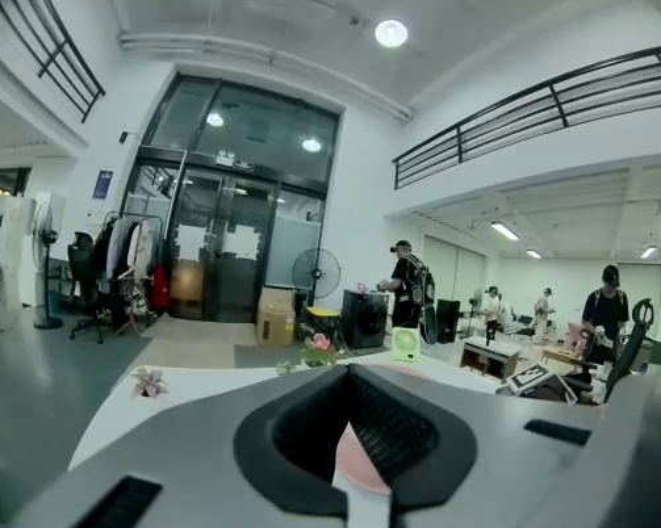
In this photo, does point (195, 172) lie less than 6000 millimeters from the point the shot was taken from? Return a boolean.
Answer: true
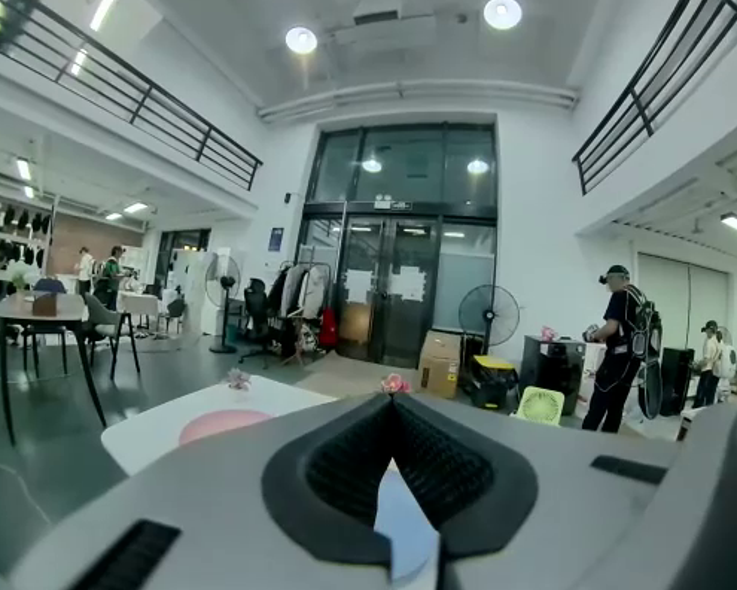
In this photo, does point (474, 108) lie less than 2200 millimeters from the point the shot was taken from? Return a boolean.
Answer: false
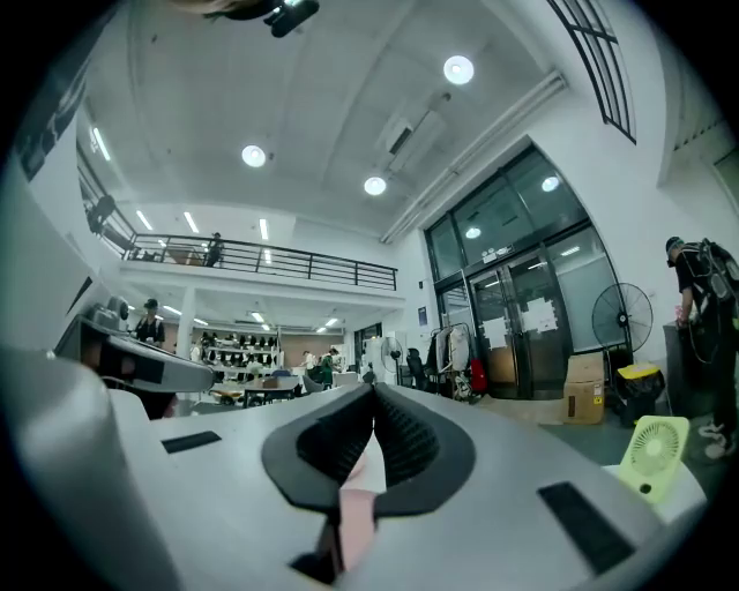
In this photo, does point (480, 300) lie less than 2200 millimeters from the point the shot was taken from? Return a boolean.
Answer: false
